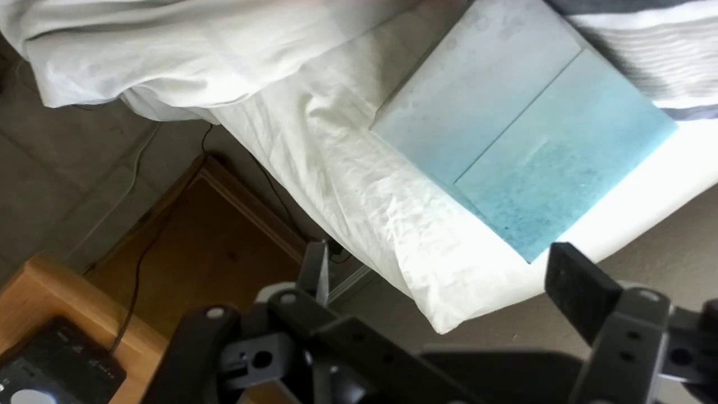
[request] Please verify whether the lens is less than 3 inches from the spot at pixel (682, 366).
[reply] no
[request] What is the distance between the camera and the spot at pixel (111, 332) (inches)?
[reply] 18
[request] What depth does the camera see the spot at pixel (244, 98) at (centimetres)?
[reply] 35
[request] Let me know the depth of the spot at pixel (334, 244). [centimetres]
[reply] 111
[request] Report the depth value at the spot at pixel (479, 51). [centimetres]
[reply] 21
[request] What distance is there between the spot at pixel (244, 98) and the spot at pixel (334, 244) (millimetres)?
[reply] 792
